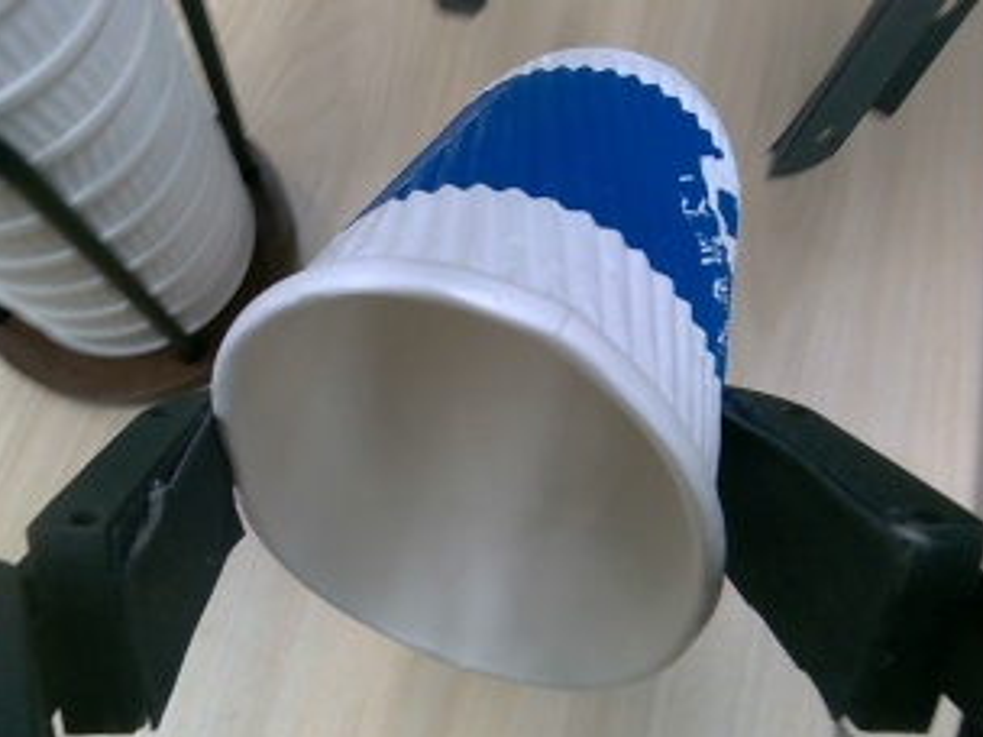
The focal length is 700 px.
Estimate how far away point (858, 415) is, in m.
0.222
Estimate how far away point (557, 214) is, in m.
0.074
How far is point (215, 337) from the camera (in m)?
0.217
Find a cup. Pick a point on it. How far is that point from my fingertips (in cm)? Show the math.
Where the fingertips would meet: at (461, 434), depth ≈ 11.4 cm
Cup: at (464, 386), depth ≈ 10.7 cm
Ahead = object depth - fingertip depth = 10.7 - 11.4 = -0.7 cm
Right of the fingertips ≈ 0.0 cm
Down from the fingertips ≈ -0.8 cm
Total distance = sqrt(ahead^2 + right^2 + down^2) = sqrt((-0.7)^2 + 0.0^2 + (-0.8)^2) = 1.1 cm
